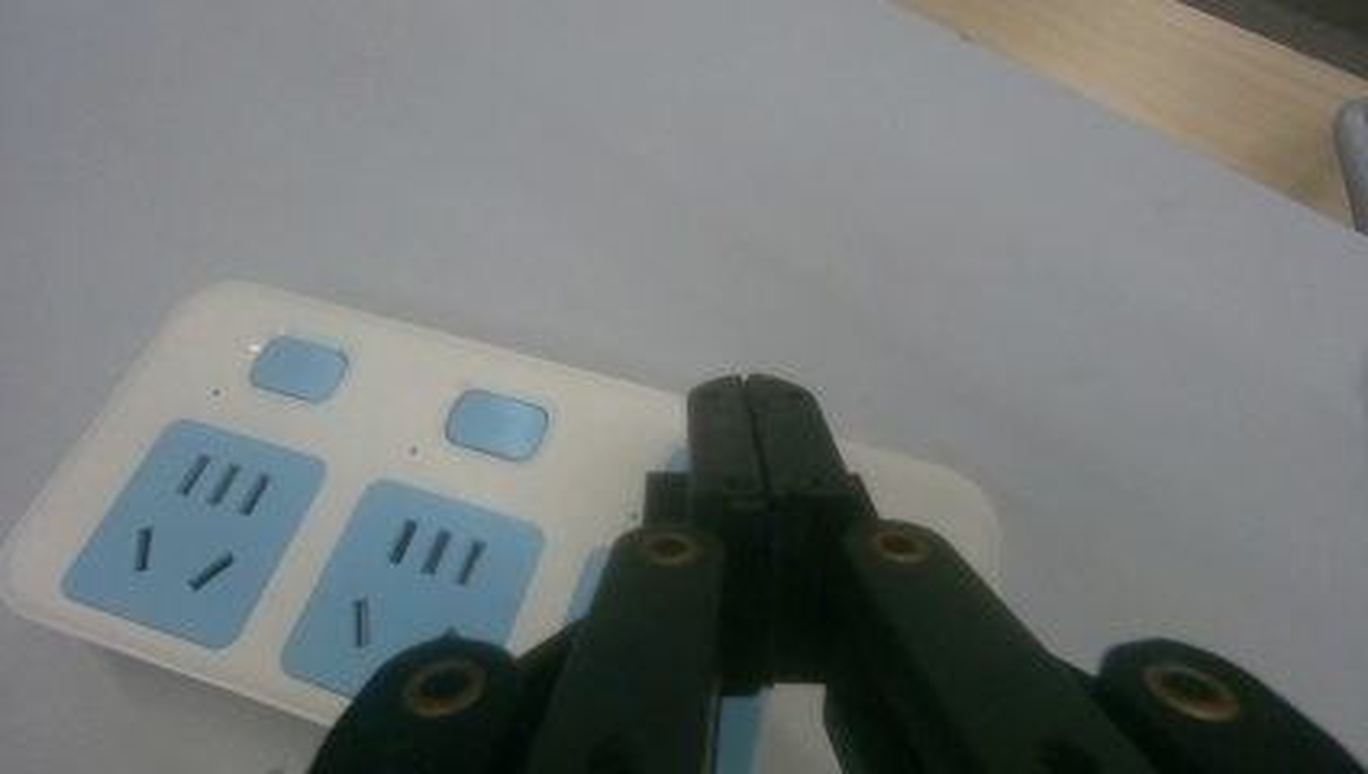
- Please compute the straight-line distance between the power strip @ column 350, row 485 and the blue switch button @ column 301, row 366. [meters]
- 0.029 m
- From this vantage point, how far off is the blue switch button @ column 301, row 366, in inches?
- 5.4 in
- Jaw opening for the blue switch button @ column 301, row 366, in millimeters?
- 10 mm
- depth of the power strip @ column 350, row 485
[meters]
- 0.125 m
